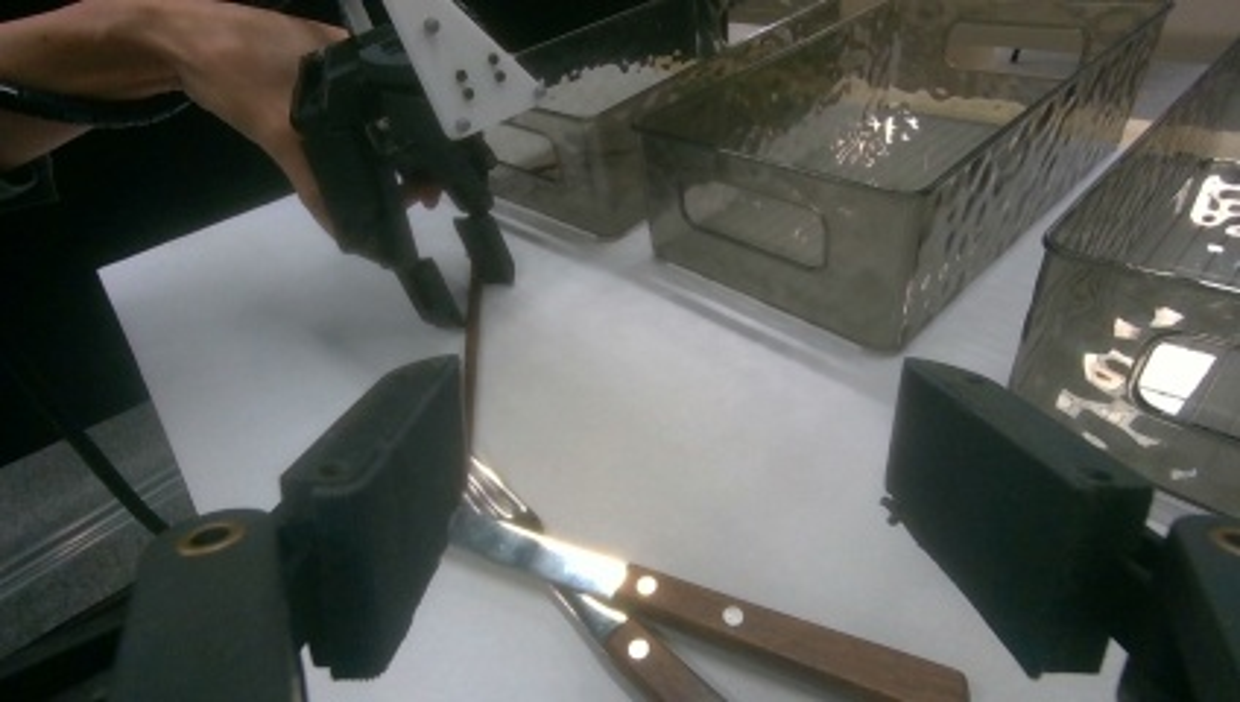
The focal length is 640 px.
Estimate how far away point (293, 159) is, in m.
0.28
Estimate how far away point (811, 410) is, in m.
0.26
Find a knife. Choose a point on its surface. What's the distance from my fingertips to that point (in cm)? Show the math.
Where the fingertips would meet: at (669, 388), depth ≈ 11.2 cm
Knife: at (846, 662), depth ≈ 17.2 cm
Ahead = object depth − fingertip depth = 17.2 − 11.2 = 6.0 cm
Right of the fingertips ≈ 5.3 cm
Down from the fingertips ≈ 7.8 cm
Straight-line distance = √(ahead² + right² + down²) = √(6.0² + 5.3² + 7.8²) = 11.2 cm
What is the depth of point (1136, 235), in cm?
28.7
